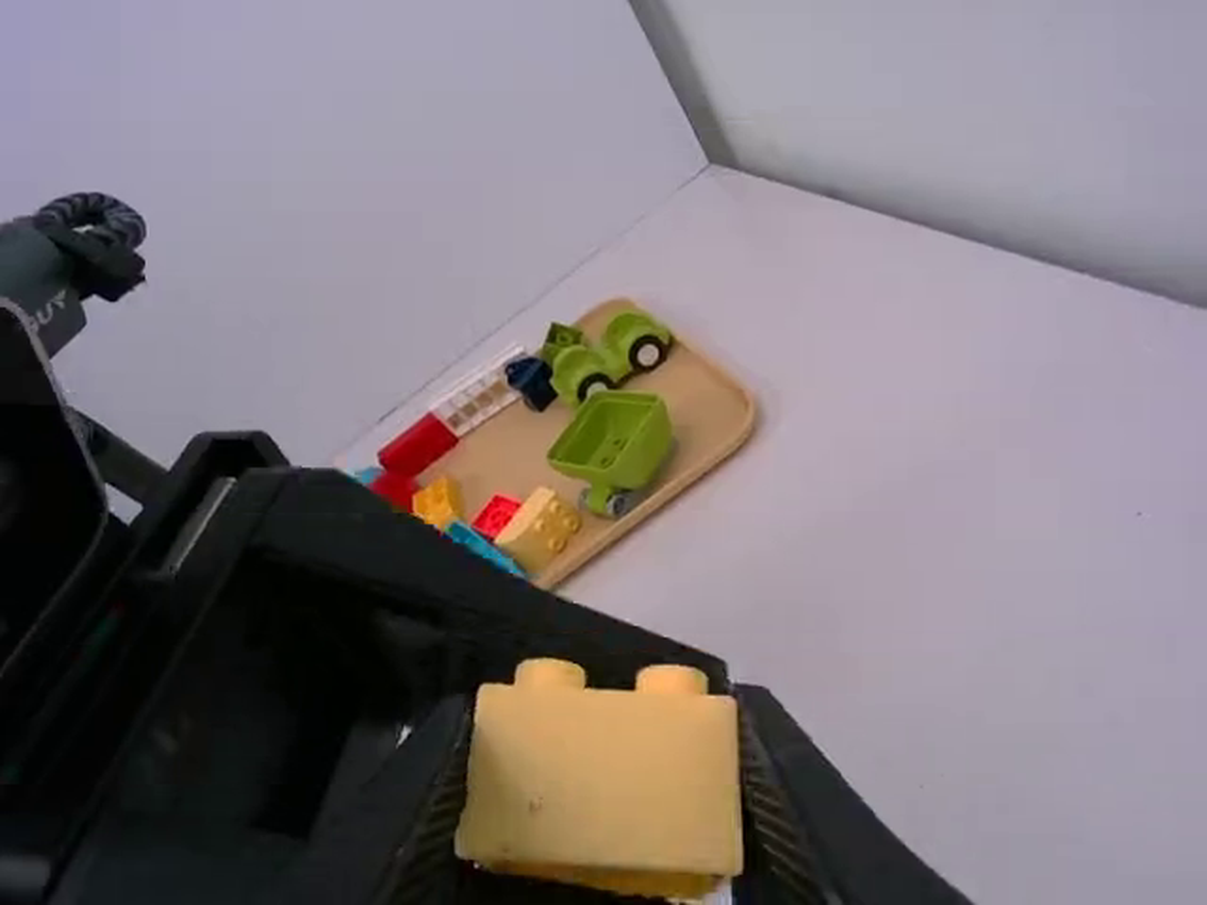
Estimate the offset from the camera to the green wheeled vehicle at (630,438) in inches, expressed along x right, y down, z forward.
0.6, -0.5, 17.3
